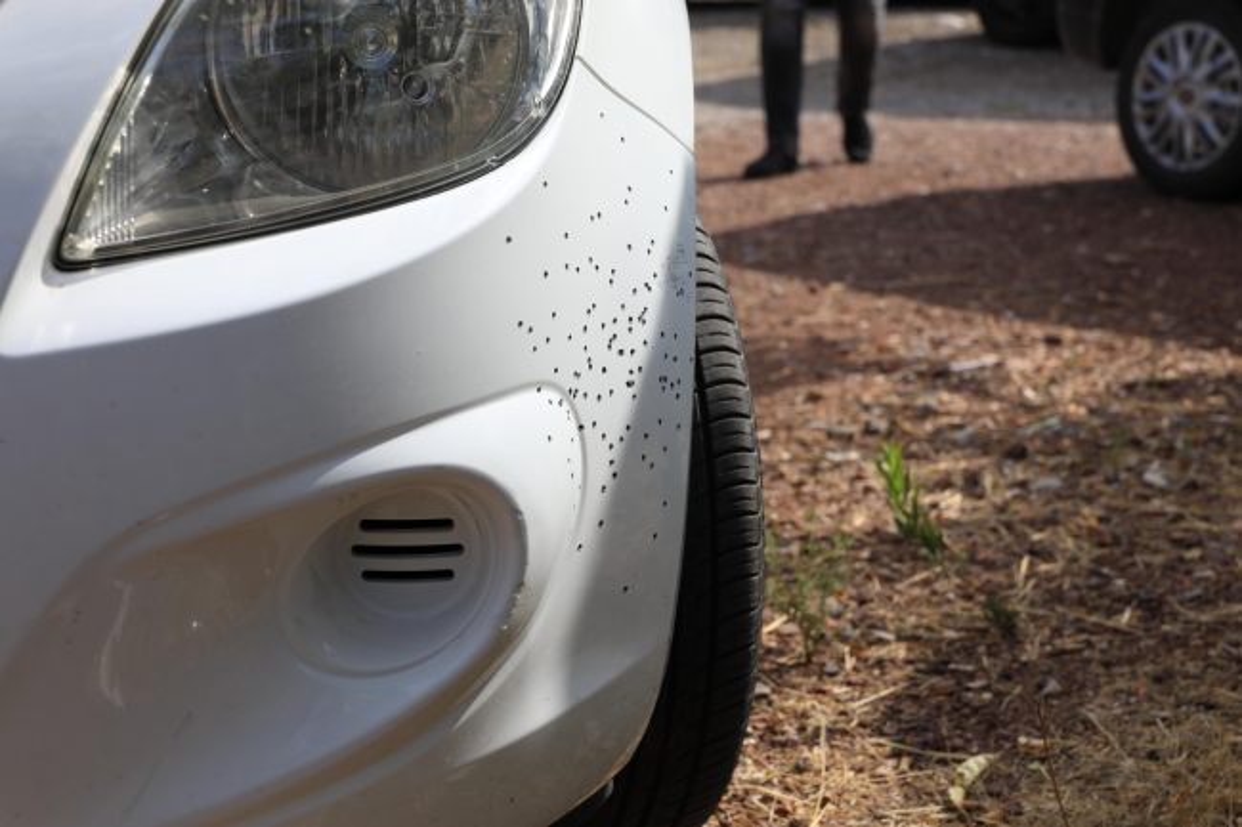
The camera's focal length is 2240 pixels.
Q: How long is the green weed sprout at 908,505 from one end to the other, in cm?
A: Approx. 12.8 centimetres
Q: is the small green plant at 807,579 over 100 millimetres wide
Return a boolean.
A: False
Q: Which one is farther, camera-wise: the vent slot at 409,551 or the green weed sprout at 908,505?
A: The green weed sprout
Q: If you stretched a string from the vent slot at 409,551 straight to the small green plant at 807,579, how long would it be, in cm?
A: Approx. 76.9 centimetres
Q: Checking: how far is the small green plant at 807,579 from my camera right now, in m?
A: Approx. 2.147 metres
